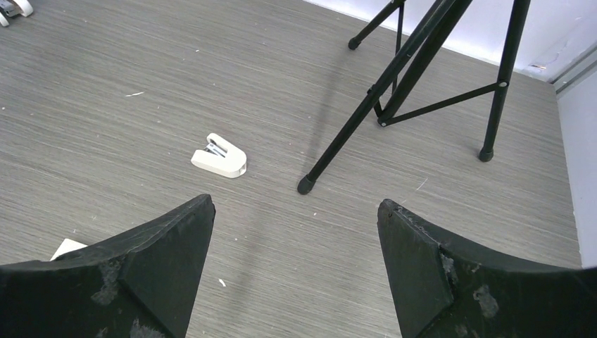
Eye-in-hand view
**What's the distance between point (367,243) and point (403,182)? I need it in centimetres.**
10.9 cm

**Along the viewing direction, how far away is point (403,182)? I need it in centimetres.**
43.3 cm

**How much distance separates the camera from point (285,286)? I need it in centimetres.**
34.7 cm

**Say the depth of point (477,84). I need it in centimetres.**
55.2 cm

